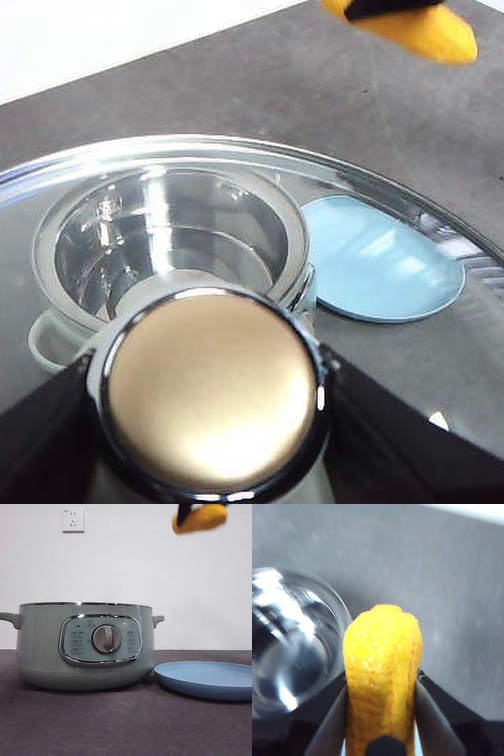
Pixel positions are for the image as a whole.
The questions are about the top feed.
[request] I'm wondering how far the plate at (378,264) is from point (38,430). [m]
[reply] 0.604 m
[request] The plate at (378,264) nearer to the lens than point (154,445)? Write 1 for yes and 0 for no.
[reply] 0
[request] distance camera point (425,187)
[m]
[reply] 0.769 m
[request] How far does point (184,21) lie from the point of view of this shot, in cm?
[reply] 100.1 cm
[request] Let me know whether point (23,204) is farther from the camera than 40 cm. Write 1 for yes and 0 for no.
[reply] 0
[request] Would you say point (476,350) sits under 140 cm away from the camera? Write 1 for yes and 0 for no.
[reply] 1
